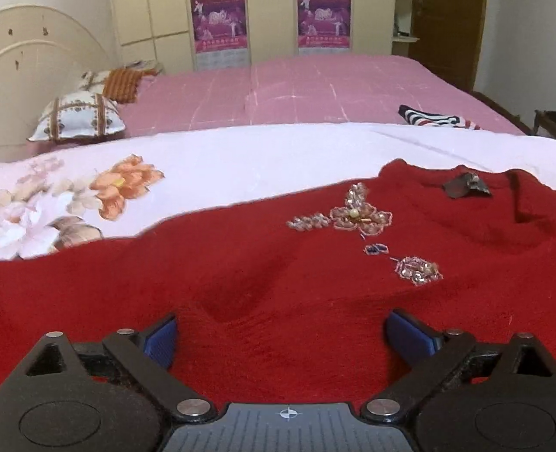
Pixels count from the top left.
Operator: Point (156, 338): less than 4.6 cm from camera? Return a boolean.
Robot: false
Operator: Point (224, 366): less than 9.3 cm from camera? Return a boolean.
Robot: false
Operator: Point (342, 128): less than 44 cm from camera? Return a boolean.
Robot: true
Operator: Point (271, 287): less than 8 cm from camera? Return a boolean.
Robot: false
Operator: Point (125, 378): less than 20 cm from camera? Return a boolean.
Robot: true
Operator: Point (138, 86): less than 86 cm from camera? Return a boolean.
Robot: false
